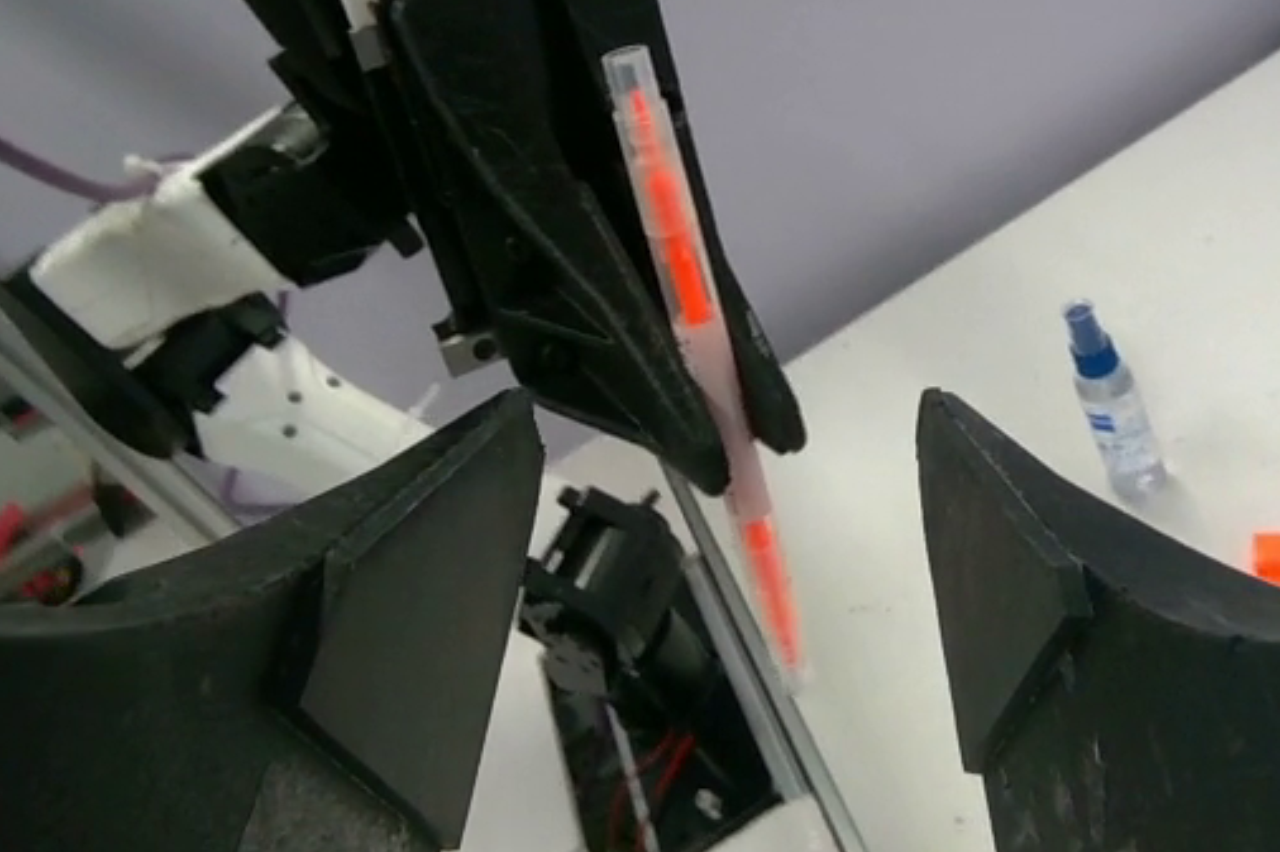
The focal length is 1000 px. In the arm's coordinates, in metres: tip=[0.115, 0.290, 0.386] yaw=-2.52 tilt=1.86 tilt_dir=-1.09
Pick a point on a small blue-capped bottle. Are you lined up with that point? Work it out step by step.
Small blue-capped bottle: at (1109, 403)
Where the gripper would land if lowered straight down: below the picture
Gap right in the picture ≈ 0.065 m
Gap up in the picture ≈ 0.303 m
Picture right, in the arm's axes = (cos(yaw), sin(yaw)) = (cos(-2.52), sin(-2.52)) = (-0.813, -0.582)
Picture up, in the arm's axes = (-sin(yaw), cos(yaw)) = (0.582, -0.813)
Move = gap right × picture right + gap up × picture up = 0.065 × (-0.813, -0.582) + 0.303 × (0.582, -0.813) = (0.124, -0.284) m
New position = tip + move = (0.115, 0.290) + (0.124, -0.284) = (0.239, 0.006) m
Length of the move = √(0.124² + (-0.284)²) = 0.310 m
Lined up (within 0.02 m)? 0.310 ≥ 0.02, so no
